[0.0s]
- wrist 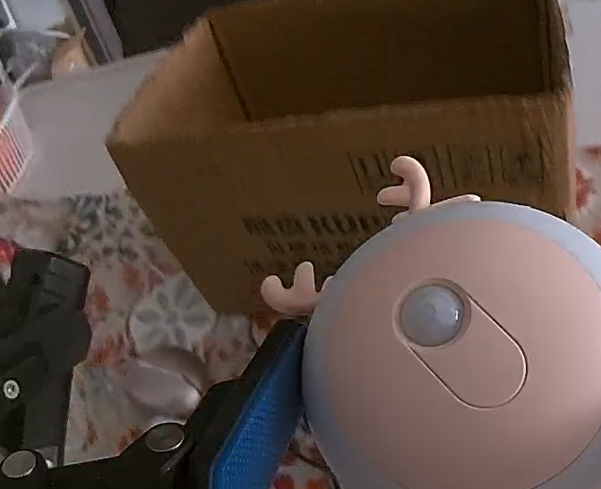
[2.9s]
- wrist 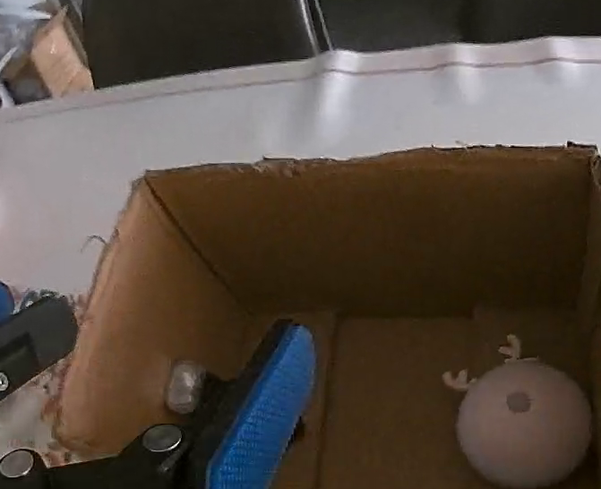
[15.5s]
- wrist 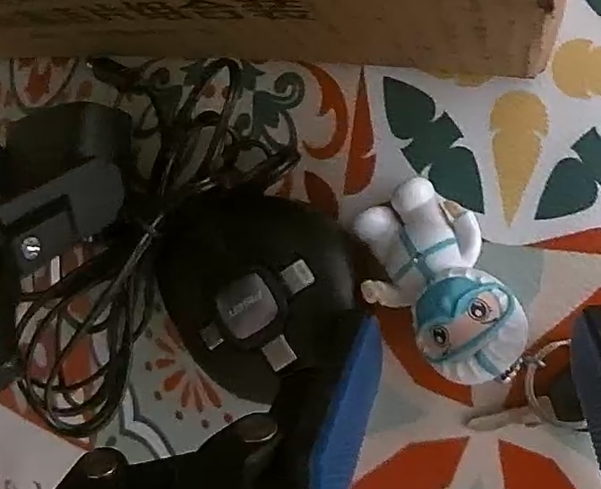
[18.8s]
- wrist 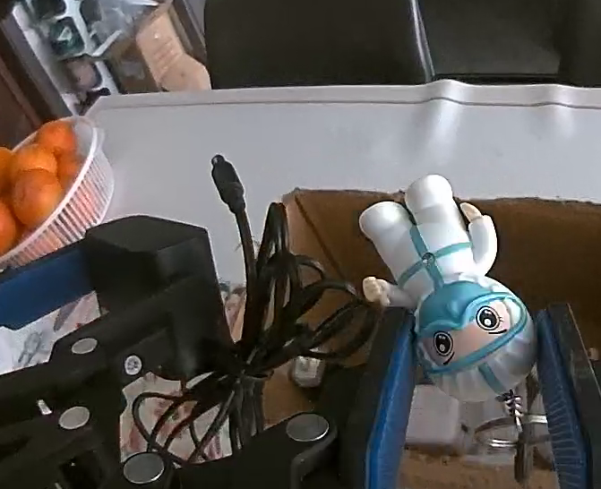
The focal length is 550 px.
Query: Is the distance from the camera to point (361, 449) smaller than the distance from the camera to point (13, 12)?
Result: Yes.
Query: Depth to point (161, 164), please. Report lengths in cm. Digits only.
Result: 71.9
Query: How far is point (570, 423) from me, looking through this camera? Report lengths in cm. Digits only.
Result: 7.6
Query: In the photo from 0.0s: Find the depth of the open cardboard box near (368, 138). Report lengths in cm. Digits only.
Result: 21.6
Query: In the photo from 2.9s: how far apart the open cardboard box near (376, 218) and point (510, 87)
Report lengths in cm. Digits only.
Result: 26.9
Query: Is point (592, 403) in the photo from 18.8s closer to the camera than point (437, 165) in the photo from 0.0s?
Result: Yes.
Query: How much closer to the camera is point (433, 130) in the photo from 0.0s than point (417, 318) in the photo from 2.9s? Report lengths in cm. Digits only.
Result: 14.0
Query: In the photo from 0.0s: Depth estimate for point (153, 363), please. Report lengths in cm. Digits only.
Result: 34.1
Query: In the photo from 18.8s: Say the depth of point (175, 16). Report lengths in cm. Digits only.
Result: 183.3
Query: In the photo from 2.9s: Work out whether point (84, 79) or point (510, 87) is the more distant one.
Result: point (84, 79)
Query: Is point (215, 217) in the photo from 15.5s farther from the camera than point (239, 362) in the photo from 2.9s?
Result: No.
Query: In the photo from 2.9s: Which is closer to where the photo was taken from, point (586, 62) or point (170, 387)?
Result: point (170, 387)
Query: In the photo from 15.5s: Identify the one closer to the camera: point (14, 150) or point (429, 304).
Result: point (429, 304)
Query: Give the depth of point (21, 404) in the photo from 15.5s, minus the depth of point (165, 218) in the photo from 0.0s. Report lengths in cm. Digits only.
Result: -8.1
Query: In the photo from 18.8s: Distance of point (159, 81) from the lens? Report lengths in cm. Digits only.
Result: 187.6
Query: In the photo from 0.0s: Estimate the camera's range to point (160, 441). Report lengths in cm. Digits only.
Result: 8.5
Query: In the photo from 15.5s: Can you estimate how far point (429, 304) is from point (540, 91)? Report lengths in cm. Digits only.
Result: 6.4
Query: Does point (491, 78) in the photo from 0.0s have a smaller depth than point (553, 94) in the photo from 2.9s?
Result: Yes.
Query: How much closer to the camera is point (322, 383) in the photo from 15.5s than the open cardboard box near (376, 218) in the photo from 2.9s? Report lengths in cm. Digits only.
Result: 17.0
